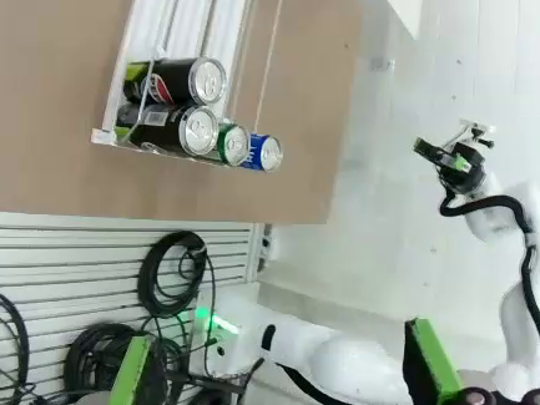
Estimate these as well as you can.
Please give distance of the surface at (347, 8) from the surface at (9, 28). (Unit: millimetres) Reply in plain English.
Straight-line distance, the surface at (347, 8) to the surface at (9, 28): 830 mm.

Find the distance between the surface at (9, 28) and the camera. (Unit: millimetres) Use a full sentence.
The z-distance from the camera to the surface at (9, 28) is 418 mm.

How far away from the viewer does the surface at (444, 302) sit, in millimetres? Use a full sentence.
Along the camera's viewing axis, the surface at (444, 302) is 1849 mm out.

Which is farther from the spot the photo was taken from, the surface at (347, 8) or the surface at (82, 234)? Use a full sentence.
Of the two, the surface at (347, 8) and the surface at (82, 234), the farther is the surface at (347, 8).

